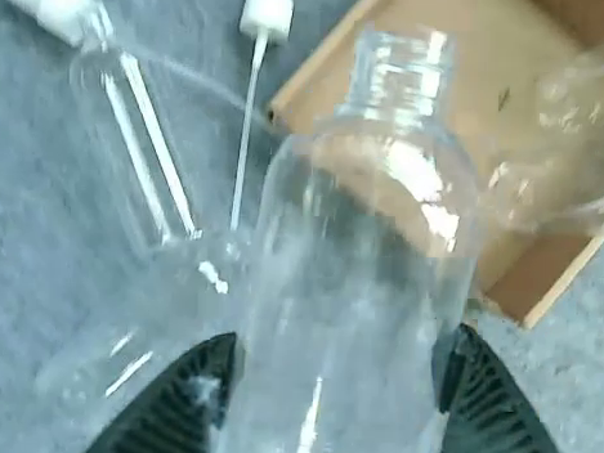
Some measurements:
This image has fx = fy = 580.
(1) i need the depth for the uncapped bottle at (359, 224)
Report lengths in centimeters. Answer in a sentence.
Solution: The uncapped bottle at (359, 224) has a depth from the camera of 12.4 centimeters.
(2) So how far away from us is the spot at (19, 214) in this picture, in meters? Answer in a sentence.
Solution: The spot at (19, 214) appears at a camera distance of 0.276 meters.
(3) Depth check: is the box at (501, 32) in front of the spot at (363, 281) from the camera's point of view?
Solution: no
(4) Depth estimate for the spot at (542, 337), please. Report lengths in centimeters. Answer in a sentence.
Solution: The distance from the camera to the spot at (542, 337) is 29.3 centimeters.
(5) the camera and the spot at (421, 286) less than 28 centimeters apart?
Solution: yes
